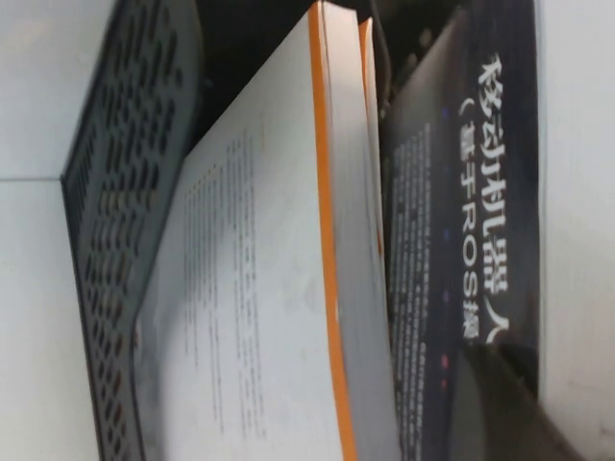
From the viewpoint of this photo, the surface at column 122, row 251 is 13.2 inches away.
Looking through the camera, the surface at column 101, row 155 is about 14.1 inches away.
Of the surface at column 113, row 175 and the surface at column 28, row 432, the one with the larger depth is the surface at column 28, row 432.
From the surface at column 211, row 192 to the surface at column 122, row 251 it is 2.5 inches.
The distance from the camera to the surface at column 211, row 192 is 12.9 inches.
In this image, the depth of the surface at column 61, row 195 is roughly 18.3 inches.
